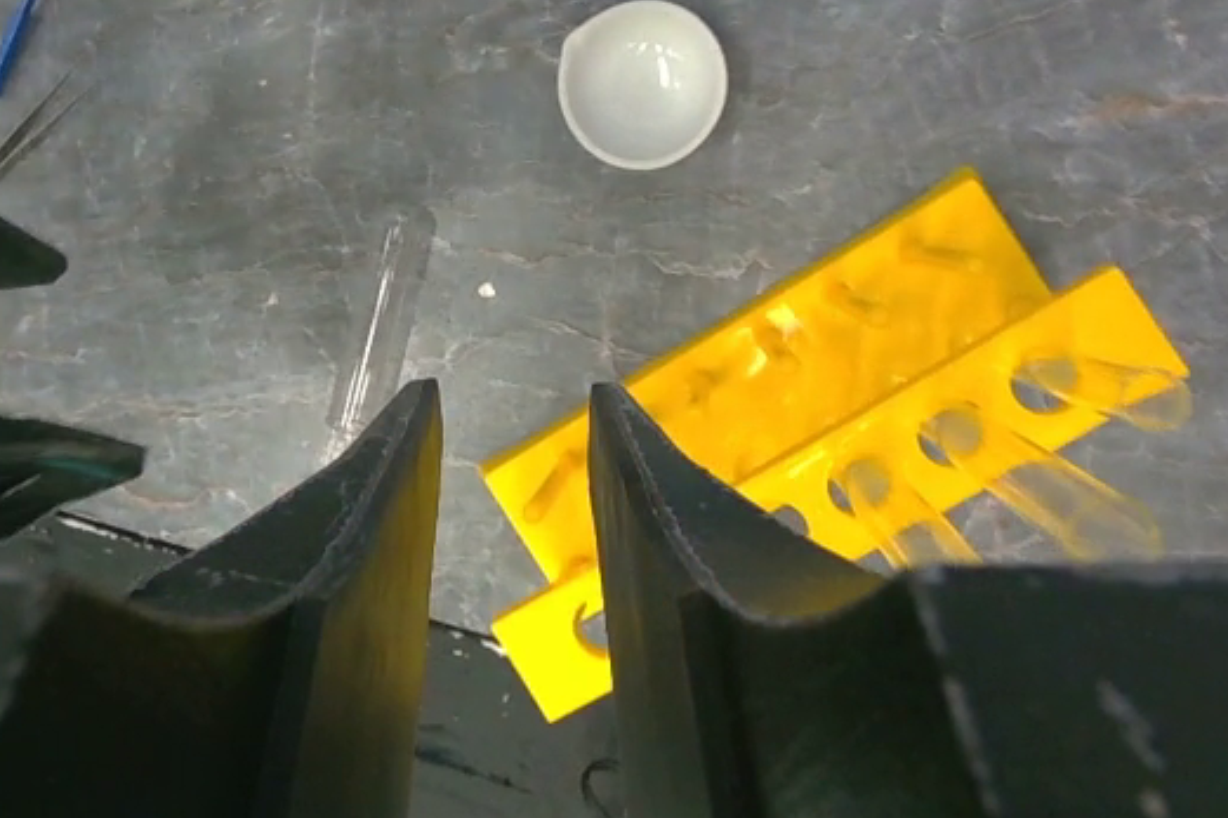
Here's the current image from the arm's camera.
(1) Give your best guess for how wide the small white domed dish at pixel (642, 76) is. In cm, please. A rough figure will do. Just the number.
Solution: 6
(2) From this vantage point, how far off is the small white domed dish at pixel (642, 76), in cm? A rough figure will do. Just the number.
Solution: 37
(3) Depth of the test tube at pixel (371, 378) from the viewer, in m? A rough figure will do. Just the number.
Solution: 0.41
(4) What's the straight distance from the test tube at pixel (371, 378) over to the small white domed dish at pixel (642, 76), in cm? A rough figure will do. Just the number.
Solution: 17
